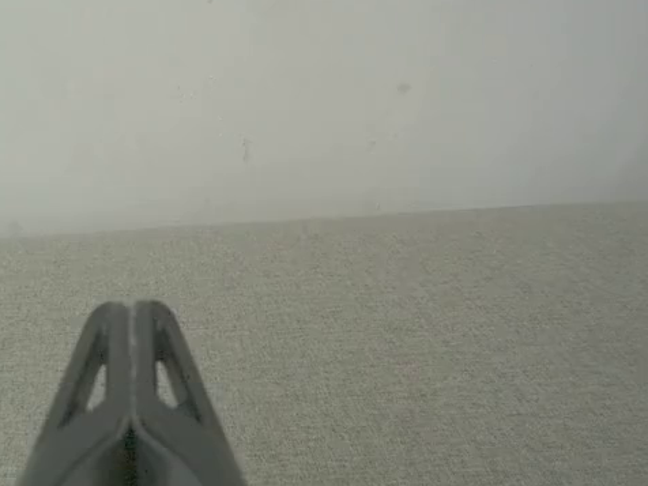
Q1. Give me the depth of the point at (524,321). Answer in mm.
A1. ~367 mm

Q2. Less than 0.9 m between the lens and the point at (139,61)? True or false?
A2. true

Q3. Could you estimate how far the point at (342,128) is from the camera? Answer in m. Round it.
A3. ~0.58 m

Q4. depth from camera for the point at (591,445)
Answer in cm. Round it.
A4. ~30 cm

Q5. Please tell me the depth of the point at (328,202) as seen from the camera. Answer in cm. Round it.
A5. ~62 cm

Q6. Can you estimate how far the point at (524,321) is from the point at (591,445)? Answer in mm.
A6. ~80 mm

